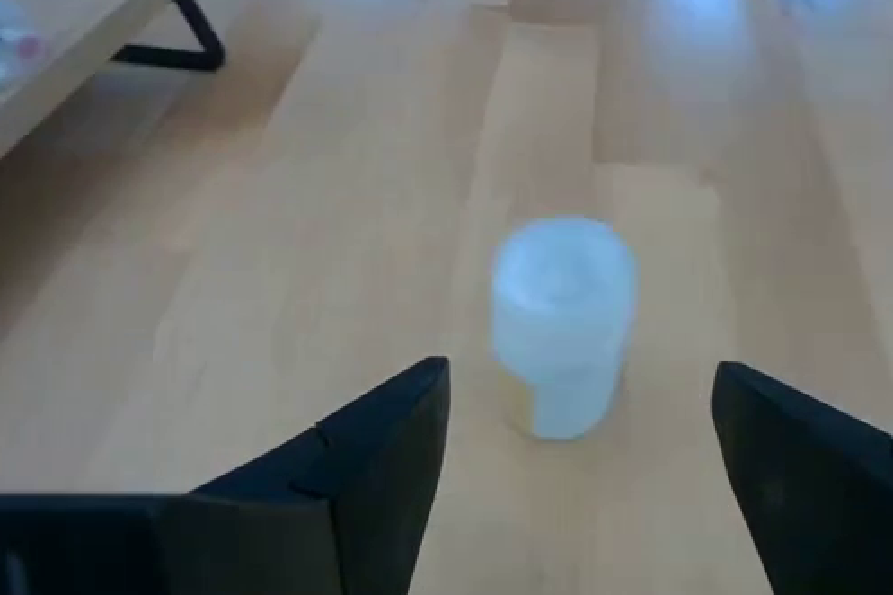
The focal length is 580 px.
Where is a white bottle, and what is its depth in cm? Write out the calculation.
Pixel: (563, 324)
Edges: (491, 328), (629, 328)
Span in the image = 629 - 491 = 138 px
Physical span ~ 3.1 cm
Depth = focal length * physical span / span in the image = 580 * 3.1 / 138 = 13.0 cm
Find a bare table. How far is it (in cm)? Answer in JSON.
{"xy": [814, 173], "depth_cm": 22.9}
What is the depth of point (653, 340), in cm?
18.5
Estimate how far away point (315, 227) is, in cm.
21.4
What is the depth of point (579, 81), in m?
0.264
